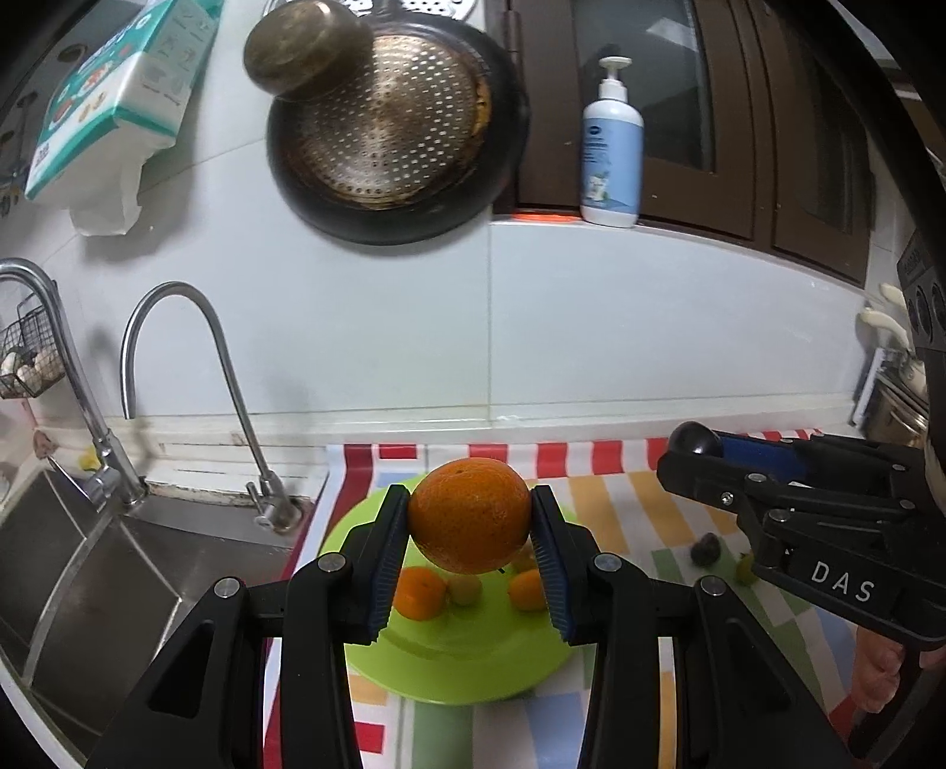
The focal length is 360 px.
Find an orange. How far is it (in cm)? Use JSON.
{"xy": [467, 513], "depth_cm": 9.7}
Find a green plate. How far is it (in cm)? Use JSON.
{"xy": [480, 652], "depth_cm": 20.3}
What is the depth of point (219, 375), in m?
0.35
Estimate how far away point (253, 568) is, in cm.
28.1
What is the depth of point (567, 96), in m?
0.28
